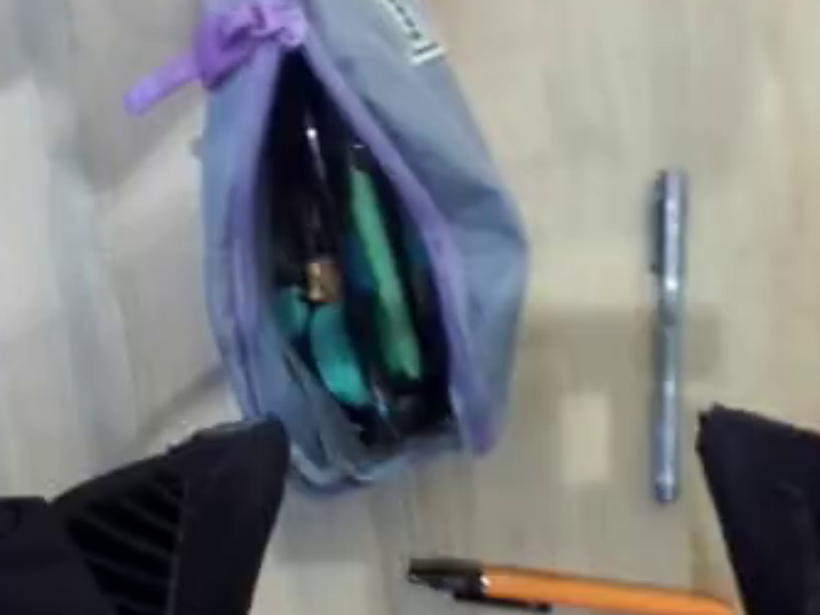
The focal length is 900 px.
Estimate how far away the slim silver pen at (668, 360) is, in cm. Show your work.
Real size ≈ 14.1 cm
Endpoints: (668, 170), (668, 503)
Size in the image = 503 − 170 = 333 px
Distance from the camera = focal length × real size ÷ size in the image = 900 × 14.1 ÷ 333 = 38.1 cm
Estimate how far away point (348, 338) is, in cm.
34.9
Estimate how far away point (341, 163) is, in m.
0.33
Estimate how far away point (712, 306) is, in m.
0.39
